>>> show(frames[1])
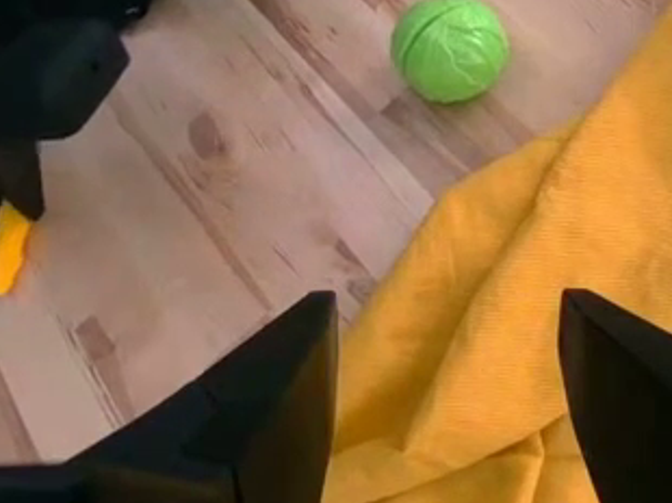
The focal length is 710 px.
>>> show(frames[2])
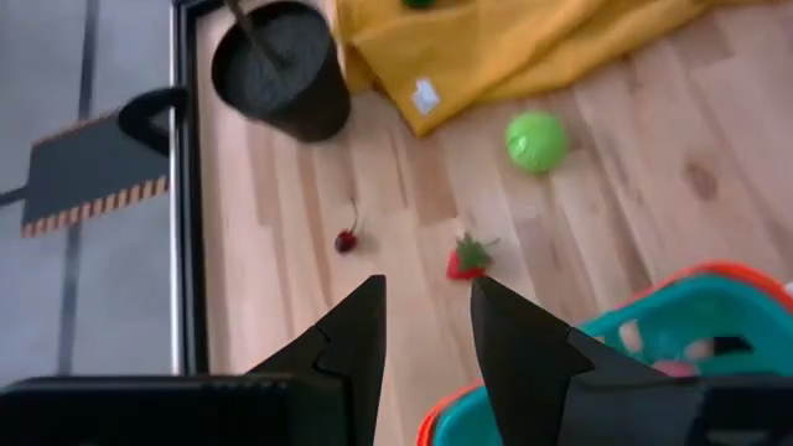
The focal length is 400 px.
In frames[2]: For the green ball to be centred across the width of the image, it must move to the left.
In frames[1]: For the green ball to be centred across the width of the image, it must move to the left.
